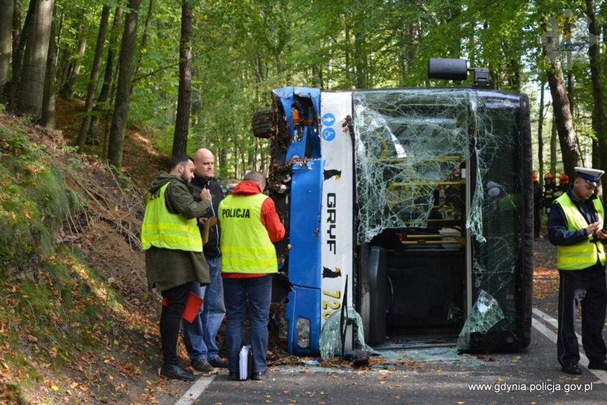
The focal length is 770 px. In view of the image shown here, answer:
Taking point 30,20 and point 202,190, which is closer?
point 202,190

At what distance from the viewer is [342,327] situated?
25.9 ft

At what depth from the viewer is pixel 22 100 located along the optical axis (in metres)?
11.5

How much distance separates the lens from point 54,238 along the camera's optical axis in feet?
27.6

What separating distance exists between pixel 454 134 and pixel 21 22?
17.4 meters

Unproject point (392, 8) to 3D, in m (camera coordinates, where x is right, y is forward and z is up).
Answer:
(2.74, 23.75, 6.00)

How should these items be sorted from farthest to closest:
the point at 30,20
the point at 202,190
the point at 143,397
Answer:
the point at 30,20, the point at 202,190, the point at 143,397

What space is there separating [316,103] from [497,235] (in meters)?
2.36

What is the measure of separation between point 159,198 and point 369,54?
2076 cm

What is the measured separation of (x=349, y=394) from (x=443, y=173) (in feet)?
8.98

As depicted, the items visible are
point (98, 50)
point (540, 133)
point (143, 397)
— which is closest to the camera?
point (143, 397)

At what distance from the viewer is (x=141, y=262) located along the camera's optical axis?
10.2m

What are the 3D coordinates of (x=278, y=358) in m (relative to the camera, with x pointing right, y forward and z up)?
(-0.26, 8.00, -1.63)

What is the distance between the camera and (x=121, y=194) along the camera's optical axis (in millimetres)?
11750

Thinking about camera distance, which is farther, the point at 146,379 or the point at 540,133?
the point at 540,133

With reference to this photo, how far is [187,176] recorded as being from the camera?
24.1 feet

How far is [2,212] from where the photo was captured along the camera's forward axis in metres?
7.14

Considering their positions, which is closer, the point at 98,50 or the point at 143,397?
the point at 143,397

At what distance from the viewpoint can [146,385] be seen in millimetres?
6680

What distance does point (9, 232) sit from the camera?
7.07 metres

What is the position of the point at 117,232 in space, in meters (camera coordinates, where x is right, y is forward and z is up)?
(-2.53, 10.45, -0.41)

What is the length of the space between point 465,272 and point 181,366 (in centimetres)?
340

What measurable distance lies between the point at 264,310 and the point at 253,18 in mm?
10759
